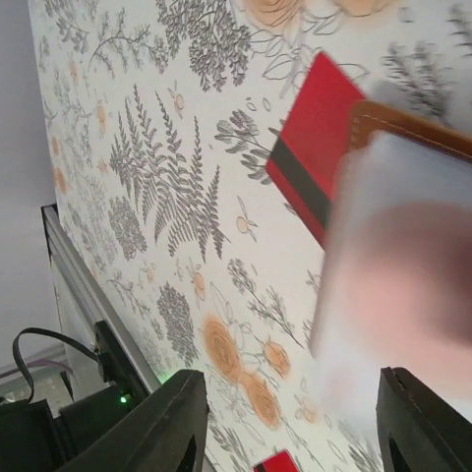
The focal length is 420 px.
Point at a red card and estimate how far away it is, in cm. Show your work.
Location: (312, 145)
Opposite edges: (294, 207), (333, 63)
Span in pixels = √((333 − 294)² + (207 − 63)²) = 149 px
True span ≈ 5.4 cm
Depth = focal length × true span / span in pixels = 420 × 5.4 / 149 = 15.2 cm
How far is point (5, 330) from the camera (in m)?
0.631
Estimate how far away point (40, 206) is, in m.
0.563
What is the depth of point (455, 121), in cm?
10.7
